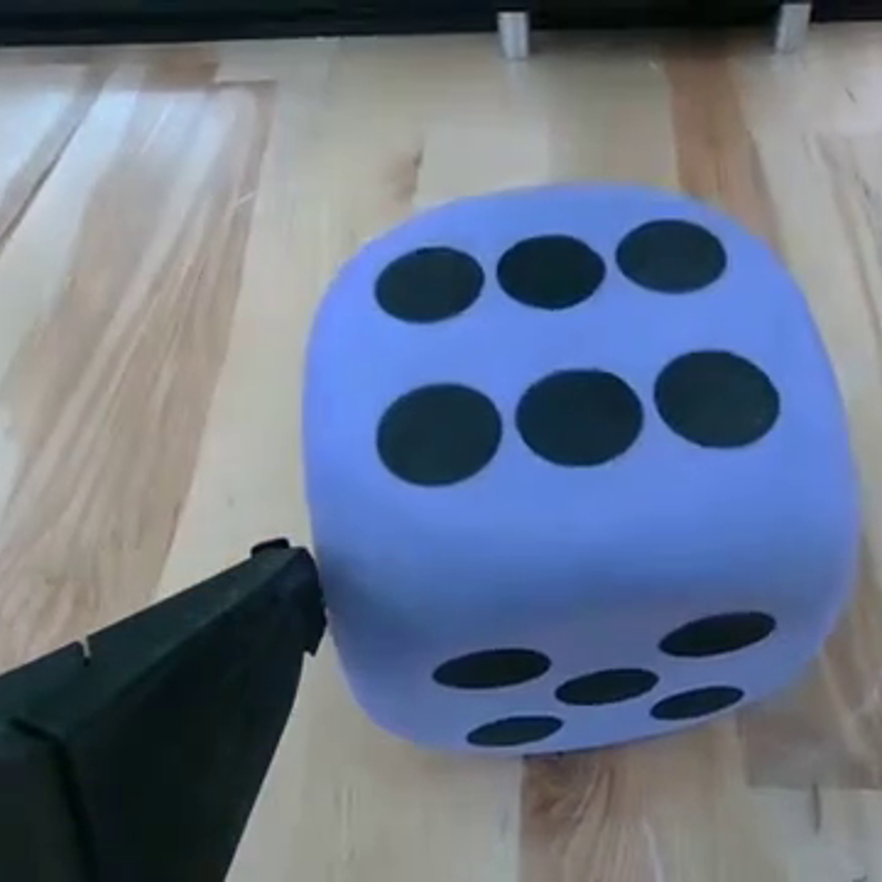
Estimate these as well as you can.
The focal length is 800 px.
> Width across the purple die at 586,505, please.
~70 mm
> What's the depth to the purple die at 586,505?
~97 mm
